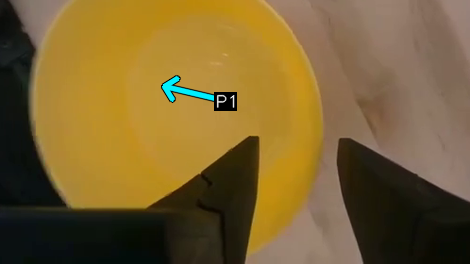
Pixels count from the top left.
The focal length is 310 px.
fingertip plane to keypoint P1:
37 millimeters
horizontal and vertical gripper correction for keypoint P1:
Left: 62 millimeters, then up: 10 millimeters
